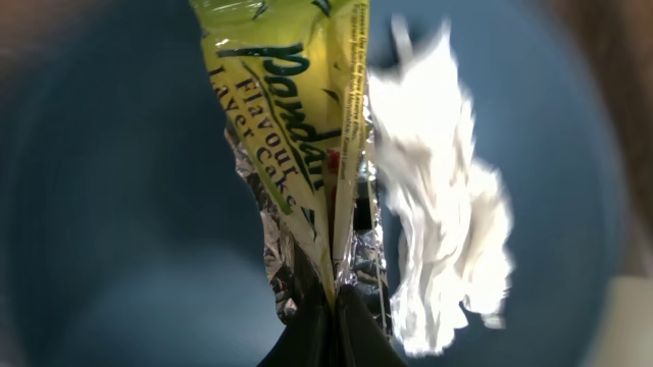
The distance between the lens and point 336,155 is 8.6 cm.
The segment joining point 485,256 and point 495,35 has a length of 9.0 cm.
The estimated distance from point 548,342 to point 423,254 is 6.0 cm.
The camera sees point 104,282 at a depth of 11.7 cm.
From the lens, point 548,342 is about 13.2 cm away.
